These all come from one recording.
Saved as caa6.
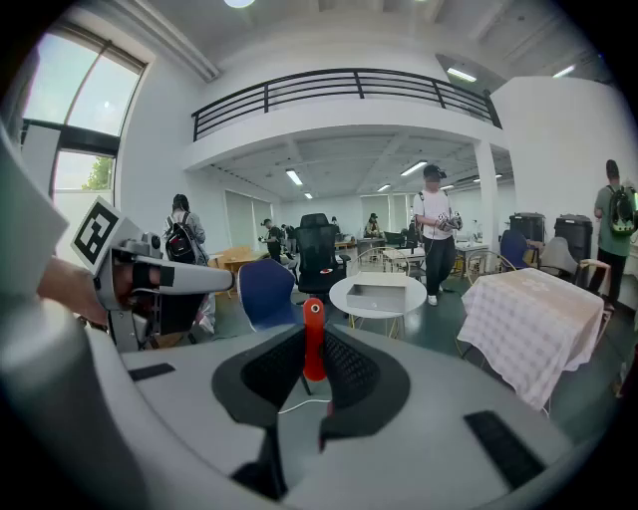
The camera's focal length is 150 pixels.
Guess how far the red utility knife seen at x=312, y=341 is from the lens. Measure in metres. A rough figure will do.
0.1 metres
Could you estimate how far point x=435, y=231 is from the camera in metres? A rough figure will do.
1.4 metres
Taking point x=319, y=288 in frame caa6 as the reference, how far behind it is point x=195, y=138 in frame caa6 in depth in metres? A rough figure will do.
0.6 metres
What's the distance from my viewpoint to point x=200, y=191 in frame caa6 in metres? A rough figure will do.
2.4 metres
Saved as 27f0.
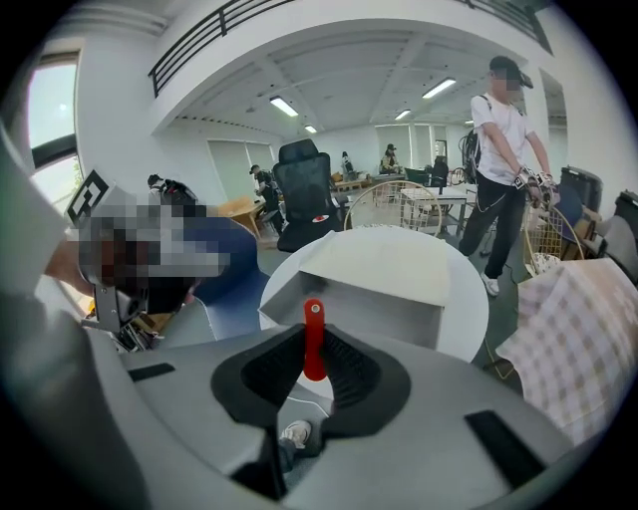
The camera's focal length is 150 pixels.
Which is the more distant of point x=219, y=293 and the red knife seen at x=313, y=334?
Point x=219, y=293
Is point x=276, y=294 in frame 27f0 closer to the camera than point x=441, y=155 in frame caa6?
Yes
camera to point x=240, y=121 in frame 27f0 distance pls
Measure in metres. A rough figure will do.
2.9 metres
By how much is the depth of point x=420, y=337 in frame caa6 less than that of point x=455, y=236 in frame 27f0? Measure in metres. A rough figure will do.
0.4 metres
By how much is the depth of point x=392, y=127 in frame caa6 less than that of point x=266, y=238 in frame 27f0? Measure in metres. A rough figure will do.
1.3 metres
